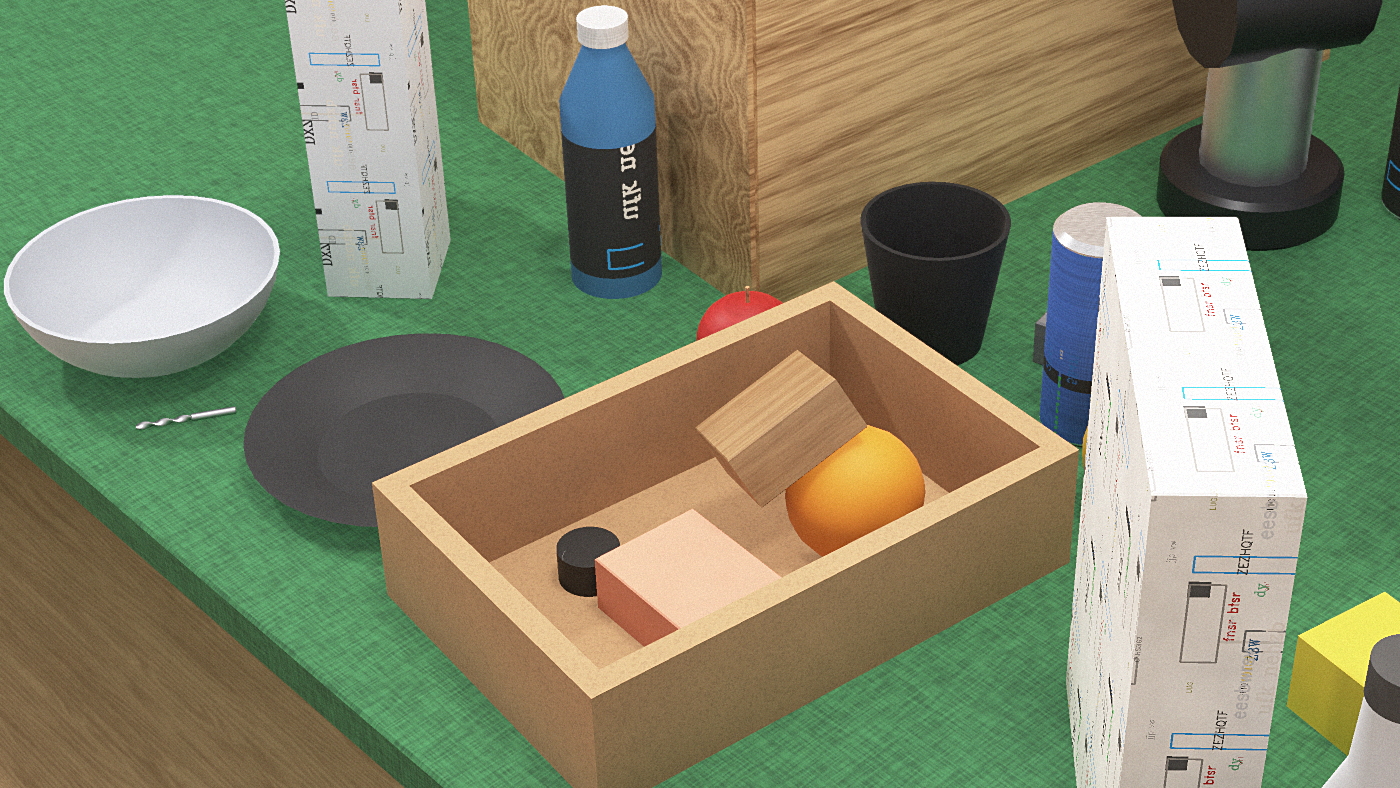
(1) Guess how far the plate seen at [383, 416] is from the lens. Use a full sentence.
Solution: By my estimate, the plate seen at [383, 416] is 135 centimeters from the camera.
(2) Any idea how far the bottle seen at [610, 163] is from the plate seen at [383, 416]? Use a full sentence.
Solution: In the real scene, the bottle seen at [610, 163] and the plate seen at [383, 416] are separated by 20 centimeters, point to point.
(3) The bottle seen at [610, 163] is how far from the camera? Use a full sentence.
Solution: Seen from the camera, the bottle seen at [610, 163] lies at a depth of 139 centimeters.
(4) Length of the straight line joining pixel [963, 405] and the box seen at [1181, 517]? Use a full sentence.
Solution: A straight line from pixel [963, 405] to the box seen at [1181, 517] would be 39 centimeters long.
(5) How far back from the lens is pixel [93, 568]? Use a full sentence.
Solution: From the viewpoint of this photo, pixel [93, 568] is 223 centimeters away.
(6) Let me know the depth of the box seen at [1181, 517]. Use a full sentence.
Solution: From the lens, the box seen at [1181, 517] is about 85 centimeters away.
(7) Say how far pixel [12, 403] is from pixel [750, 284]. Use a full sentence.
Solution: Pixel [750, 284] lies at a distance from pixel [12, 403] of about 44 centimeters.
